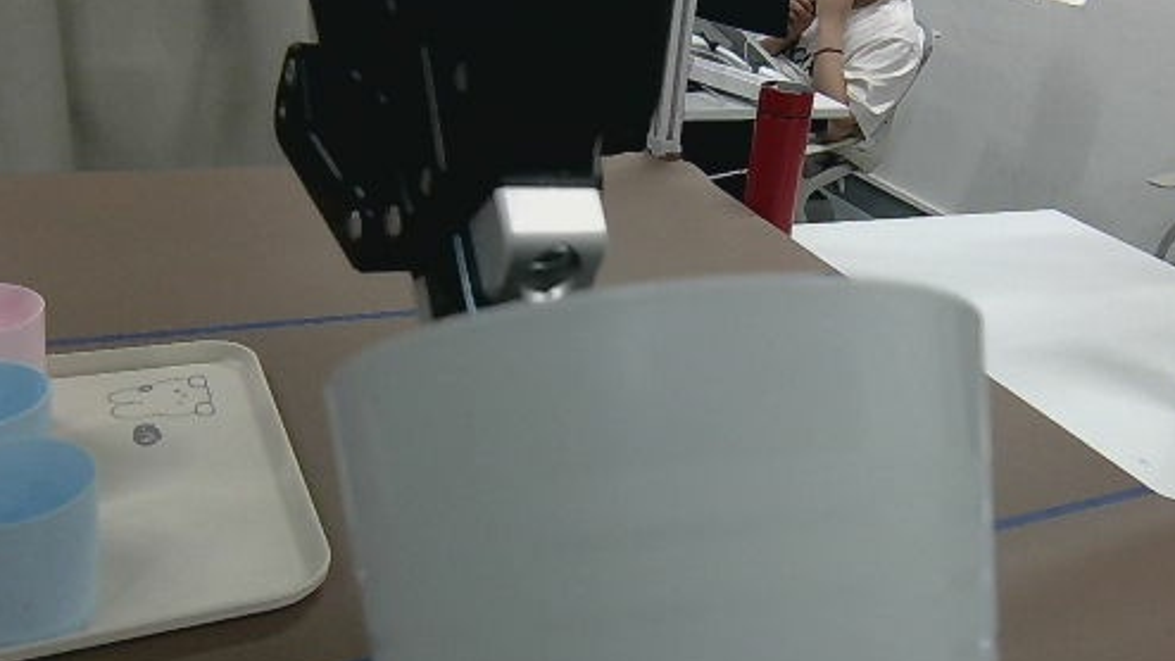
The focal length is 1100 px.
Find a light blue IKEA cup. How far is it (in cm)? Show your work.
Position in the image: (3, 555)
Endpoints: (4, 441), (10, 643)
Span in pixels = sqrt((10 - 4)^2 + (643 - 441)^2) = 202 px
True span ≈ 10.0 cm
Depth = focal length * true span / span in pixels = 1100 * 10.0 / 202 = 54.5 cm
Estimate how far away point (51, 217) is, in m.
1.014
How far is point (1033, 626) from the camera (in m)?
0.634
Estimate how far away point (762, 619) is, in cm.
14.5
